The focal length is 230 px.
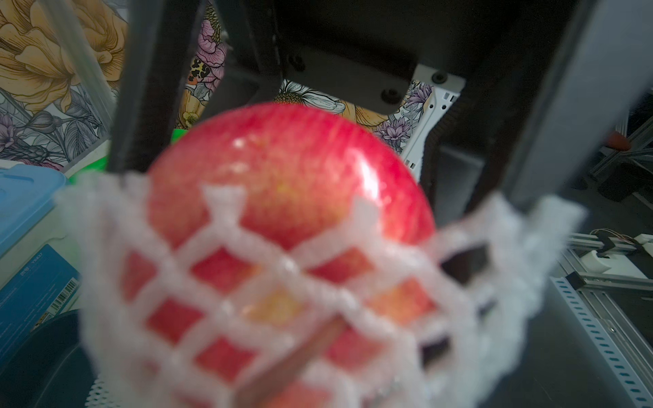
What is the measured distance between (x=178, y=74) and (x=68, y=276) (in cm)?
47.9

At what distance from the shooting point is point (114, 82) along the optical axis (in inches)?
25.35

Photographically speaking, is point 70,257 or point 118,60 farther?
point 118,60

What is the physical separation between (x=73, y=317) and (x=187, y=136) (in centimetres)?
43.3

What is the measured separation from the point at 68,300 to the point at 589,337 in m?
0.92

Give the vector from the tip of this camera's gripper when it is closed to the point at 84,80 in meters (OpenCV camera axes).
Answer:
(-0.633, -0.345, 0.520)

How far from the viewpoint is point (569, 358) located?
411mm

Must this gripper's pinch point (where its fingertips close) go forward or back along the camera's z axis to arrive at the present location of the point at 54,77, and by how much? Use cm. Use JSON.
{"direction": "forward", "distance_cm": 45.8}

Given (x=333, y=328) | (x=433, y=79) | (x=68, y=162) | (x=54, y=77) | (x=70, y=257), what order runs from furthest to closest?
(x=68, y=162), (x=54, y=77), (x=70, y=257), (x=433, y=79), (x=333, y=328)

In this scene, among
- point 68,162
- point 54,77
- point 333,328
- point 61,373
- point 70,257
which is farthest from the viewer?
point 68,162

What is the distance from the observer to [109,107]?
68.1 cm

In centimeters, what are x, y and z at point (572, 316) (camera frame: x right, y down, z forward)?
(51.5, 22.6, 46.6)

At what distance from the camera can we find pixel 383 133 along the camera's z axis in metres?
0.69

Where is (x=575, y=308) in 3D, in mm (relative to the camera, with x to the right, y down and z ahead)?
(536, 218, 478)

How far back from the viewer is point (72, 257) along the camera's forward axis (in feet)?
1.16

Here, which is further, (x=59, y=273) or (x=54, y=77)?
(x=54, y=77)

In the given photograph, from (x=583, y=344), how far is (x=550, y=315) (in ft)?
0.18

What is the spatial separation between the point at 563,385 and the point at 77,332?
0.76 m

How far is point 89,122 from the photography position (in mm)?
653

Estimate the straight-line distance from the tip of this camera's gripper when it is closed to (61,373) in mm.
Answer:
447

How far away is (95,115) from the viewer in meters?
0.67

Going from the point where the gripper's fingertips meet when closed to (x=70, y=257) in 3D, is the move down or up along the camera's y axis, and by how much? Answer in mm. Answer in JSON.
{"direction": "down", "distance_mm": 36}

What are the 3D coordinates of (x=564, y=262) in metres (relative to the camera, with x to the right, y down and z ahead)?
(0.599, 0.149, 0.560)

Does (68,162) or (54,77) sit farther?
(68,162)

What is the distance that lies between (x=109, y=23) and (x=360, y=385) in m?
0.84

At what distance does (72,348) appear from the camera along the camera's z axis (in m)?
0.33

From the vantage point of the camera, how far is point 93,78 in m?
0.62
